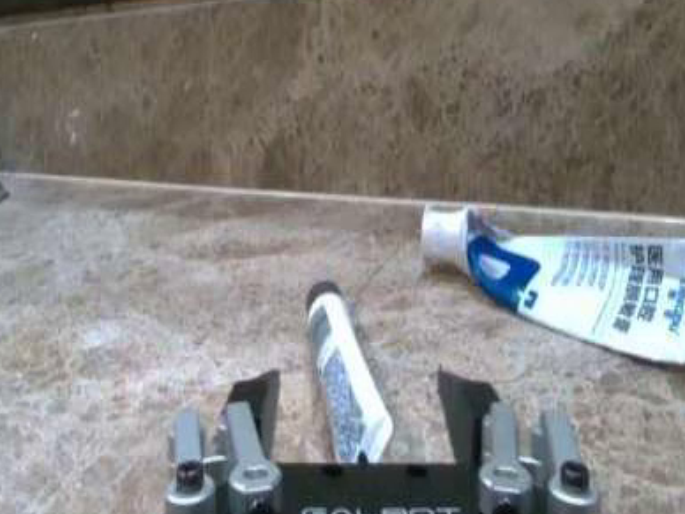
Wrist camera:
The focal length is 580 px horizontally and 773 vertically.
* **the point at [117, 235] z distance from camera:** 0.46 meters
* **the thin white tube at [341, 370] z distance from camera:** 0.24 meters
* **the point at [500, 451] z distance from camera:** 0.14 meters
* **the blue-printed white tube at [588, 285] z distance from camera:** 0.29 meters
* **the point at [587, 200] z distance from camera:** 0.38 meters
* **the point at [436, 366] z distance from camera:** 0.28 meters
